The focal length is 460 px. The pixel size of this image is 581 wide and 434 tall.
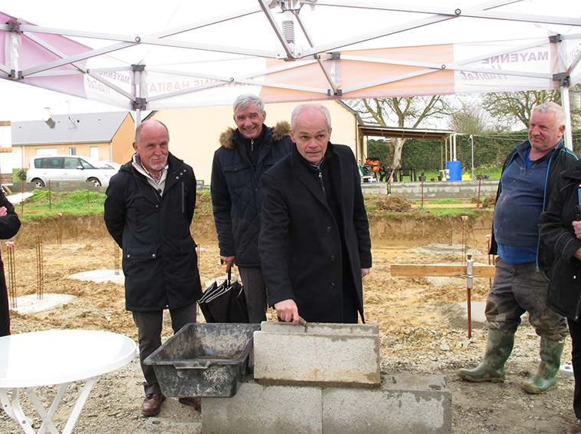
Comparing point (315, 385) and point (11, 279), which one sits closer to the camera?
point (315, 385)

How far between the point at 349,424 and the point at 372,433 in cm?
12

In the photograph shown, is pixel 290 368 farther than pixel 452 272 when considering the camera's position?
No

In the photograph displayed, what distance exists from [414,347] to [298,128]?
313 cm

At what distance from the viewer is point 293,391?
8.14 ft

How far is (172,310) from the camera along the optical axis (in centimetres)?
329

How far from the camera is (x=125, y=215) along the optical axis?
3.28m

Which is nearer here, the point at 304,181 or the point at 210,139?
the point at 304,181

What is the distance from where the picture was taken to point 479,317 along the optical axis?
558 cm

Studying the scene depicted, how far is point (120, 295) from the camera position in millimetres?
7204

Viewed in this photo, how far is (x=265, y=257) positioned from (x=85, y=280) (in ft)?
22.4

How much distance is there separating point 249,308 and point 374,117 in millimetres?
25903

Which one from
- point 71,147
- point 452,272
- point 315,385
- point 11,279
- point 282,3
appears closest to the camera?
point 315,385

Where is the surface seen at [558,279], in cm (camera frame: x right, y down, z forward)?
(160, 37, 276)

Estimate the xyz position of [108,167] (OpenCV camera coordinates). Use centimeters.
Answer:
(-844, -232, 2129)

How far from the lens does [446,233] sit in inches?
507

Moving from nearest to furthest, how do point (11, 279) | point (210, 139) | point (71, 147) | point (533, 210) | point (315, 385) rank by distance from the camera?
point (315, 385)
point (533, 210)
point (11, 279)
point (210, 139)
point (71, 147)

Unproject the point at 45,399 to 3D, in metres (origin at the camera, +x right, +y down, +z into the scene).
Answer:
(-1.94, 1.44, 3.63)

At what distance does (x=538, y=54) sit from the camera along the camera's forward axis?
481cm

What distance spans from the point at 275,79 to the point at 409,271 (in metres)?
2.75

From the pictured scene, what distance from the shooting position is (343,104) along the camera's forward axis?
65.2ft

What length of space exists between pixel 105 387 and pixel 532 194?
11.9ft

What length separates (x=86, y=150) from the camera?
128 ft
